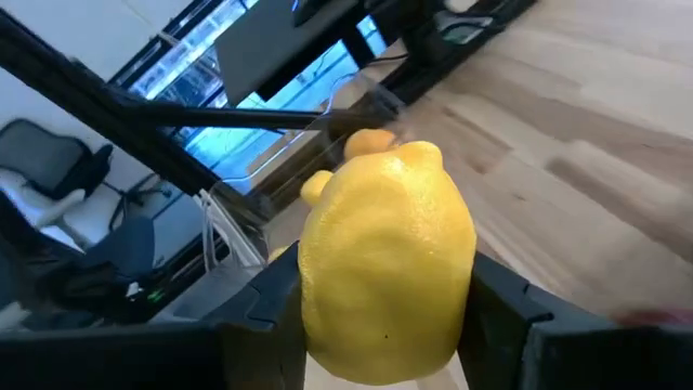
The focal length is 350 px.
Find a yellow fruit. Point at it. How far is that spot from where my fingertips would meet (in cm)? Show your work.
Where the fingertips would meet: at (387, 257), depth ≈ 10.9 cm
Yellow fruit: at (388, 243), depth ≈ 8.2 cm
Ahead = object depth − fingertip depth = 8.2 − 10.9 = -2.7 cm
Right of the fingertips ≈ -0.2 cm
Down from the fingertips ≈ -0.8 cm
Straight-line distance = √(ahead² + right² + down²) = √((-2.7)² + (-0.2)² + (-0.8)²) = 2.8 cm
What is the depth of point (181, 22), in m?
2.560
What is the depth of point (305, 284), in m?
0.083
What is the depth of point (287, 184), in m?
0.545
